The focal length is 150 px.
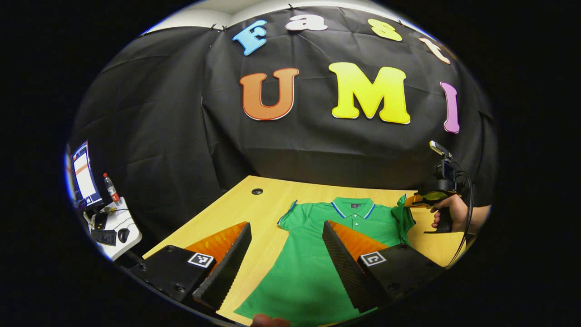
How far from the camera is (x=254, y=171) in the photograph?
30.87 inches

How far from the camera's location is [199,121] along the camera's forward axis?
0.683 m

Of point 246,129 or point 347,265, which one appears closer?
point 347,265

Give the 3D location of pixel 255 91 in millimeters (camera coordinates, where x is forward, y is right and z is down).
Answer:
(614, -166, -413)

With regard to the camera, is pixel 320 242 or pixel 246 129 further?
pixel 246 129

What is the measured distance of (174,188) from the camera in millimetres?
616

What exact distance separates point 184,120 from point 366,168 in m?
0.965

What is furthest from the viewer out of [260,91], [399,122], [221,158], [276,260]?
[221,158]

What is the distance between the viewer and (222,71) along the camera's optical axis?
59.8 centimetres

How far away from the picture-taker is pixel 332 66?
46.1 cm

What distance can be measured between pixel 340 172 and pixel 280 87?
0.520 metres

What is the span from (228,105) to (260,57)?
0.348 meters

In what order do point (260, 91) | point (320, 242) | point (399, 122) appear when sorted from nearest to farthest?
point (320, 242)
point (399, 122)
point (260, 91)

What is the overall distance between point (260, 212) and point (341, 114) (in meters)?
0.537

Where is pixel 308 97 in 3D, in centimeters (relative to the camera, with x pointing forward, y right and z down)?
(55.5, 8.5, -32.9)

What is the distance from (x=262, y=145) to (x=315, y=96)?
1.176 ft

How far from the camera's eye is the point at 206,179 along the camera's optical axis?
778 mm

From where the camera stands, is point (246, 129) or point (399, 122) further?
point (246, 129)

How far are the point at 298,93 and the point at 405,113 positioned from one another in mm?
478

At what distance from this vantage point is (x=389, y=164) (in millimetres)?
532

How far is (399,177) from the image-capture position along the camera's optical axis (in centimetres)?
54.0

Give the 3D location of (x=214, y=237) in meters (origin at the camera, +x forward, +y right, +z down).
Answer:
(0.099, -0.064, 0.070)

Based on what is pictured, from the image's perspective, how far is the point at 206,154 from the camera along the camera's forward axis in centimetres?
75.9
